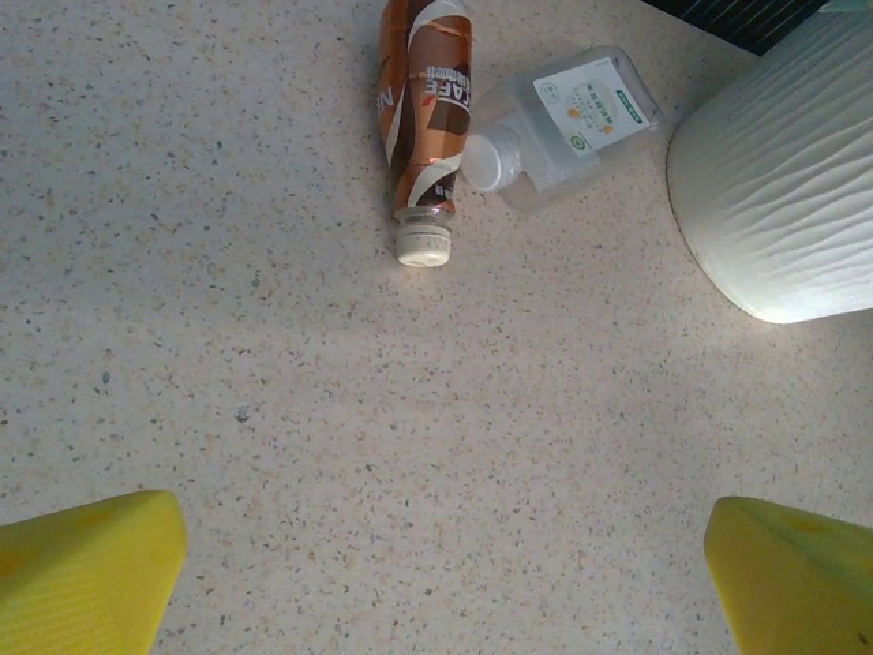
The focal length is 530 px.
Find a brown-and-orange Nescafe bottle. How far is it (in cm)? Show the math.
Location: (426, 48)
Endpoints: (381, 131), (466, 134)
Size in the image = sqrt((466 - 381)^2 + (134 - 131)^2) = 85 px
Actual size: about 5.1 cm
Distance from the camera = focal length * actual size / size in the image = 530 * 5.1 / 85 = 31.8 cm
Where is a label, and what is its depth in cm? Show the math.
Location: (589, 103)
Endpoints: (571, 69), (613, 143)
Size in the image = sqrt((613 - 571)^2 + (143 - 69)^2) = 85 px
Actual size: about 5.9 cm
Distance from the camera = focal length * actual size / size in the image = 530 * 5.9 / 85 = 36.8 cm
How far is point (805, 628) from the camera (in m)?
0.07
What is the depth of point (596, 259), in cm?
40.3
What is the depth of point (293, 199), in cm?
31.1
